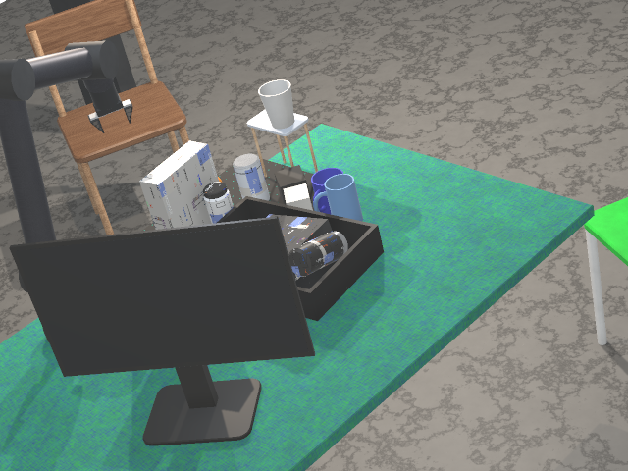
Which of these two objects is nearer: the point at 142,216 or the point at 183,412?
the point at 183,412

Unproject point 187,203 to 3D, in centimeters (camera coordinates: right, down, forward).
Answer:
(-29.5, -7.5, 290.5)

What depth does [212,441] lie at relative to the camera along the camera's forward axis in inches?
93.40

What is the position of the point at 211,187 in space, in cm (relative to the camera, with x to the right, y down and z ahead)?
(-24.1, -11.2, 291.7)

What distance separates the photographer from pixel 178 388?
251.8cm

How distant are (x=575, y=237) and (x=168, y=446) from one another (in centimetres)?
223.1

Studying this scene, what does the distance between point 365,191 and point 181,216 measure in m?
0.45

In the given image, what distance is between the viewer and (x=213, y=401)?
7.998ft

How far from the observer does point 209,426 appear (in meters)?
2.40

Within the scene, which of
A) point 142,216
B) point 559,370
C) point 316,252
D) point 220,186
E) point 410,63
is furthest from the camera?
point 410,63

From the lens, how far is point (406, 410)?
3.71 meters

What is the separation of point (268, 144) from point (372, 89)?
559 millimetres

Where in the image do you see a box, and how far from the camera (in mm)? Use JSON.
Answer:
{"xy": [181, 187], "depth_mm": 2876}

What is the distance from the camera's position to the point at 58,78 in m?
2.65

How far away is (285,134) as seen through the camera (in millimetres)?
2994

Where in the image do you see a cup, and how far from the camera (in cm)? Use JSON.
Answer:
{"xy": [278, 103], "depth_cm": 296.7}

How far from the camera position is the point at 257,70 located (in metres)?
5.87

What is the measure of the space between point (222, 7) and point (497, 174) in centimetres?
245.1

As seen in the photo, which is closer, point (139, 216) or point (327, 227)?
point (327, 227)
